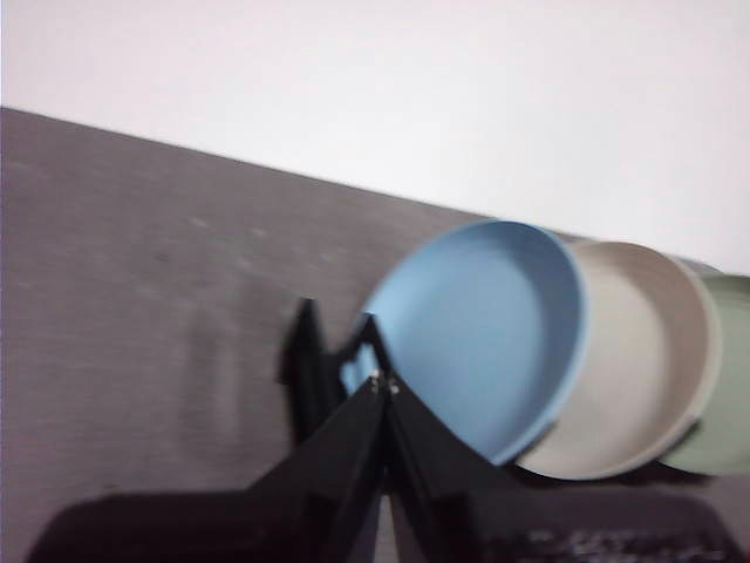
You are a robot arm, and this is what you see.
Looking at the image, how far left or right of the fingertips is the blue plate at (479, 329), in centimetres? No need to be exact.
7cm to the right.
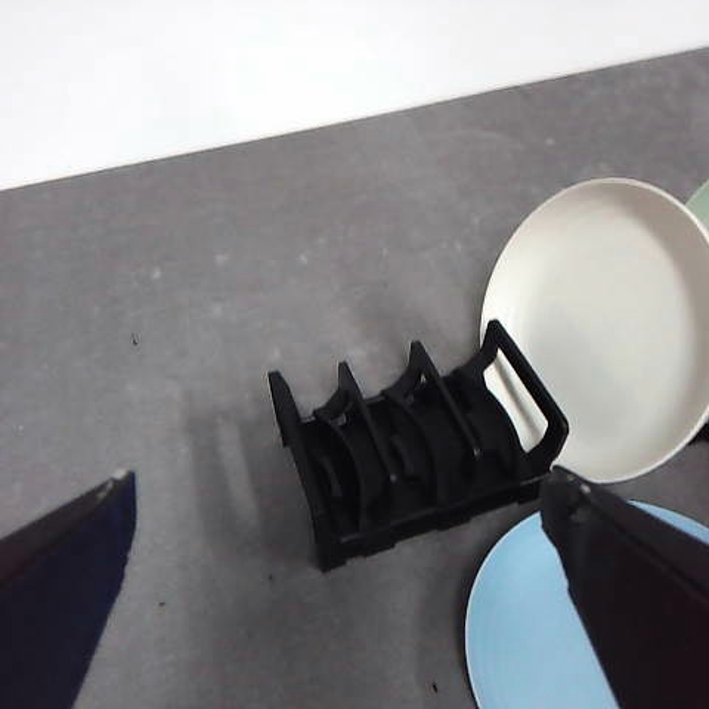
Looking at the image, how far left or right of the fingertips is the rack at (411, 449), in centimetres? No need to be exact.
5cm to the right.
